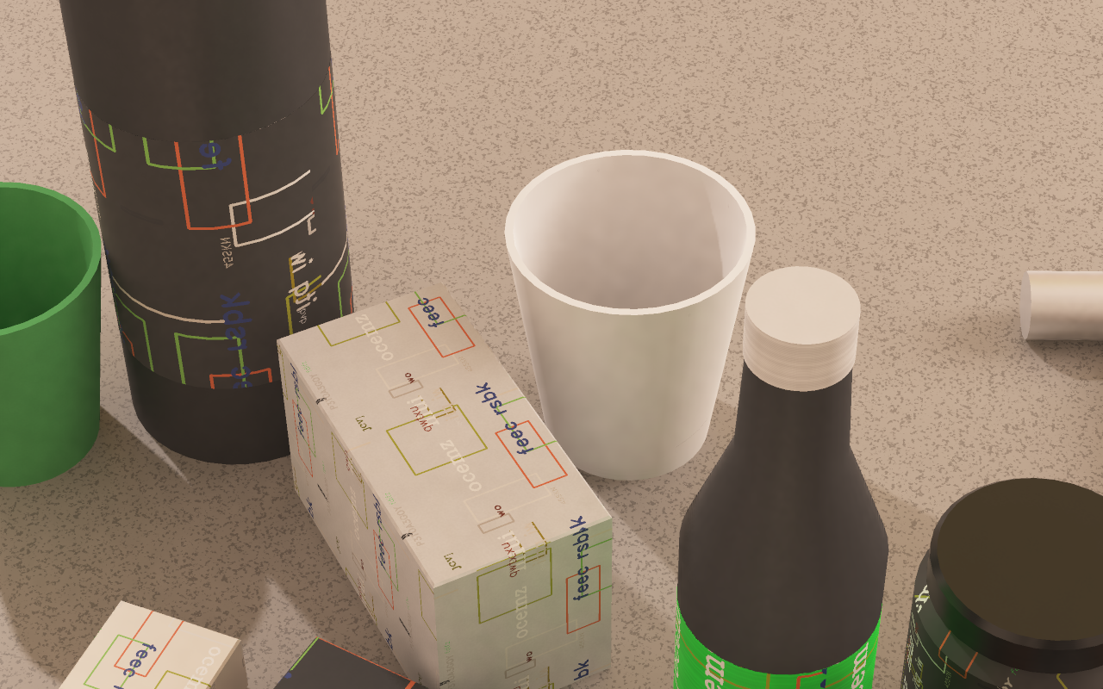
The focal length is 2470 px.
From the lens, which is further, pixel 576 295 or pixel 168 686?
pixel 576 295

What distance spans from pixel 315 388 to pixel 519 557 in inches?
4.03

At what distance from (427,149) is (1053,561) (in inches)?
15.69

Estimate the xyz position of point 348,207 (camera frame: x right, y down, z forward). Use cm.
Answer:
(-8.5, -5.7, 103.0)

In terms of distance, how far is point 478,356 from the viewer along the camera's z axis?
0.852 meters

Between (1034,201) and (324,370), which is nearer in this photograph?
(324,370)

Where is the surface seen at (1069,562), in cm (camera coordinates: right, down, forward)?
(15.7, 6.6, 74.8)

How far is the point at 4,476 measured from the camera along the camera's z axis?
91.1 centimetres

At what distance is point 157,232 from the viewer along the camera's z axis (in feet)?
2.781

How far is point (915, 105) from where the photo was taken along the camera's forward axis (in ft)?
3.524

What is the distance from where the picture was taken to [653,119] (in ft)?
3.508

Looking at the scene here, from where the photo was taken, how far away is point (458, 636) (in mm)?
799

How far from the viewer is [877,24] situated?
1117mm

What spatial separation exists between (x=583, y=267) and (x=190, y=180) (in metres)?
0.167

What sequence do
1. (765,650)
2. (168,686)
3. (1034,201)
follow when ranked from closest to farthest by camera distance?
1. (765,650)
2. (168,686)
3. (1034,201)

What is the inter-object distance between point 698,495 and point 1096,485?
0.854 feet

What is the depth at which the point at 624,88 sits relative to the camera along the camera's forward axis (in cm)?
108.5

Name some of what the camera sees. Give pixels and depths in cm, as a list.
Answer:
- cup (629, 257): 92.7 cm
